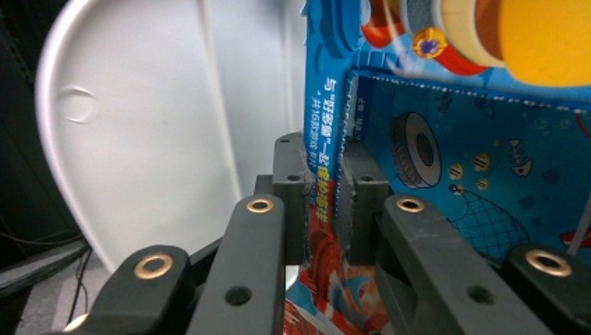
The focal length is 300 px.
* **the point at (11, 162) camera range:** 19.1 inches.
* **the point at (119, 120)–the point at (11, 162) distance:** 22.5 inches.
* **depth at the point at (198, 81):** 3.9 inches.
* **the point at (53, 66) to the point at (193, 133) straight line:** 1.7 inches.
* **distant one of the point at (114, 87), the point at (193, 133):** The point at (193, 133).
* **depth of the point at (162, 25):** 3.3 inches.
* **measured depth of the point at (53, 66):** 2.7 inches.
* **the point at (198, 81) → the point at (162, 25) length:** 0.8 inches.
